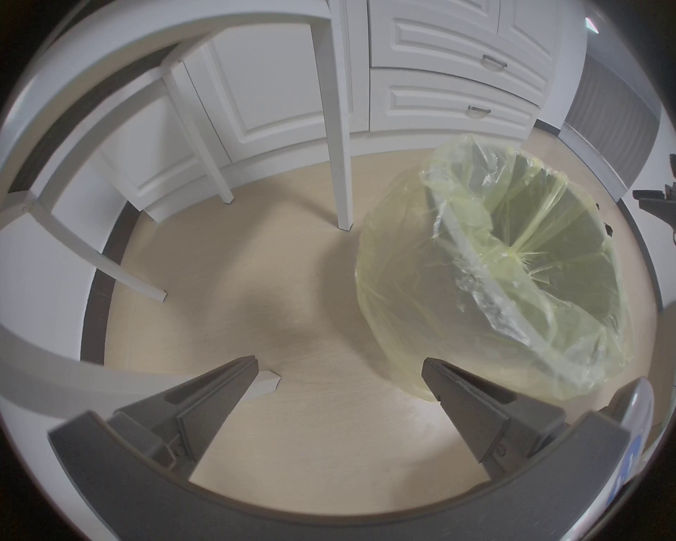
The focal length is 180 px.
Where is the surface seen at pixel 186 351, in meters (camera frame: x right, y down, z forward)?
(-0.314, 0.167, 0.292)

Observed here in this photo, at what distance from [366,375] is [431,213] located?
0.257 m

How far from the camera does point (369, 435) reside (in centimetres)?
21.7

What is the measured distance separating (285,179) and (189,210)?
0.349 meters

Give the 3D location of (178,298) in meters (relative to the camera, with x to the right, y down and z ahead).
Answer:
(-0.382, 0.065, 0.350)

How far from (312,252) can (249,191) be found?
1.036 ft

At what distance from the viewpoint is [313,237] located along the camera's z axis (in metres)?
0.385

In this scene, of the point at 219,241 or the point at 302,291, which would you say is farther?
the point at 219,241

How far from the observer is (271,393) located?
255 mm

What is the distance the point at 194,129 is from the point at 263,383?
1.726ft

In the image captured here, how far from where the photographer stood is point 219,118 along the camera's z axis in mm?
311

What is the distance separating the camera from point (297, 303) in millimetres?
323

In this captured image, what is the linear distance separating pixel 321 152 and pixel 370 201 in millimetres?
233

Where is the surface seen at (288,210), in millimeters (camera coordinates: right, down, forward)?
(-122, -150, 431)

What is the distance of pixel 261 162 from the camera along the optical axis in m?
0.463

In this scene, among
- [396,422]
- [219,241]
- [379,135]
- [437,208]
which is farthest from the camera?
[379,135]

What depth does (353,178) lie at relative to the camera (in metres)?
0.470

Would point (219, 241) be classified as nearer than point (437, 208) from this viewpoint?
No

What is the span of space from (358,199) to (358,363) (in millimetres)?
360

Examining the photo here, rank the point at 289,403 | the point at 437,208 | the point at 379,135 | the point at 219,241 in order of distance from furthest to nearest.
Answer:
the point at 379,135 → the point at 219,241 → the point at 289,403 → the point at 437,208

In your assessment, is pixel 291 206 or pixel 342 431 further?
pixel 291 206

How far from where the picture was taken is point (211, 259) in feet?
1.277

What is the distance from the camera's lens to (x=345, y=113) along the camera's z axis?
186 millimetres
